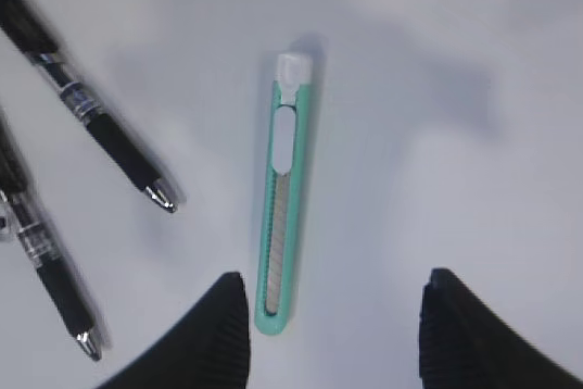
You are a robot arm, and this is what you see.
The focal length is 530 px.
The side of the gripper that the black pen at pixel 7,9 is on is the left.
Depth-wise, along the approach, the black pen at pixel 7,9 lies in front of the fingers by 0.152 metres.
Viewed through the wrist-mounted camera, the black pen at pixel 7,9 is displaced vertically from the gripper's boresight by 0.041 metres up.
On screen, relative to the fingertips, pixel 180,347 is lower.
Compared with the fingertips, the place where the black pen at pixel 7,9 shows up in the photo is higher.
